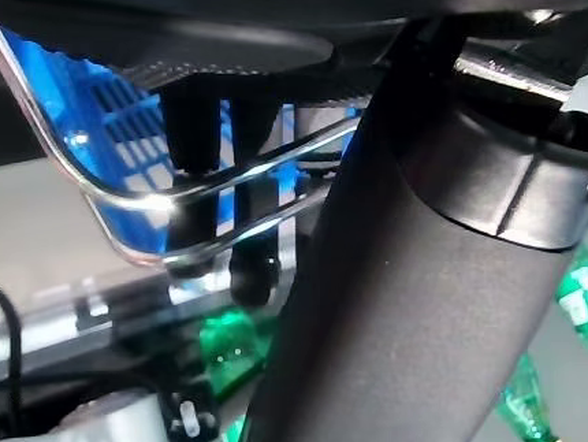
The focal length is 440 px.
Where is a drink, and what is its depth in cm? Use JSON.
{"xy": [523, 408], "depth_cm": 38.3}
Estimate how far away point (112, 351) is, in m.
0.38
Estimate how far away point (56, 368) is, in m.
0.37
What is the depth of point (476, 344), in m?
0.07
